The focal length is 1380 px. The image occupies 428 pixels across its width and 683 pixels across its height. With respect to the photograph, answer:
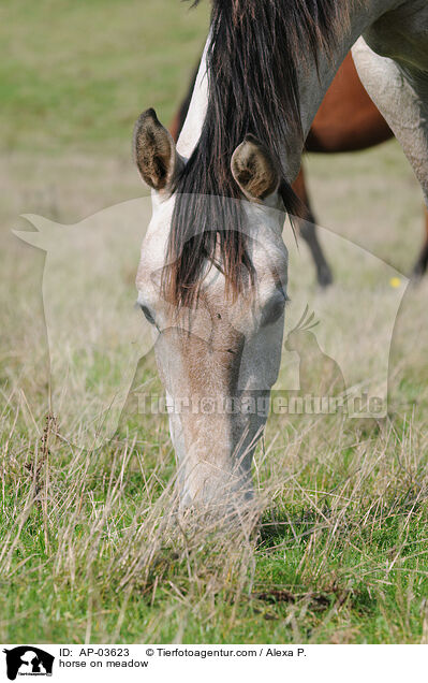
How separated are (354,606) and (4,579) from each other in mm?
1039

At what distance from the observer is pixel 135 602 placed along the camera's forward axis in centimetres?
394

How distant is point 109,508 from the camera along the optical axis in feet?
14.2

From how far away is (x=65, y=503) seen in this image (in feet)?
15.4

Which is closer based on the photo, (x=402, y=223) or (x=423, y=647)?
(x=423, y=647)

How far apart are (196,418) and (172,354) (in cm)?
25

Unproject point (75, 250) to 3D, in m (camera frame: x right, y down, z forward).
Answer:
(-1.66, -1.09, 16.61)

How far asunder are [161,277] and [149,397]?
2.95 metres

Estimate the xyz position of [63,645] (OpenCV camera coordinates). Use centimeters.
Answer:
(-39, 79, 359)

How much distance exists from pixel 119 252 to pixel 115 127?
36115 mm

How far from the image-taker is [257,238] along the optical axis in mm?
4254

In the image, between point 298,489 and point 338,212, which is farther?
point 338,212

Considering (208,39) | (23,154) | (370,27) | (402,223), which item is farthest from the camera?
(23,154)

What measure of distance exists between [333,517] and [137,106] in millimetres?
52427

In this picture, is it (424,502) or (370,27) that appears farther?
(370,27)

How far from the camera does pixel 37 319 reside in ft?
33.1

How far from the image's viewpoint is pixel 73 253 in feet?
53.7

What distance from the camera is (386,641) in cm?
379

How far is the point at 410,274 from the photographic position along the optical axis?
50.3 ft

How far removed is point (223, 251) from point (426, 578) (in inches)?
49.5

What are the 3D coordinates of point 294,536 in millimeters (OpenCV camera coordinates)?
(273, 662, 4699)

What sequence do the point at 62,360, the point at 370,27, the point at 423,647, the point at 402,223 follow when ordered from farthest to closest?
the point at 402,223 → the point at 62,360 → the point at 370,27 → the point at 423,647

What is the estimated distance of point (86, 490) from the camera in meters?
5.47
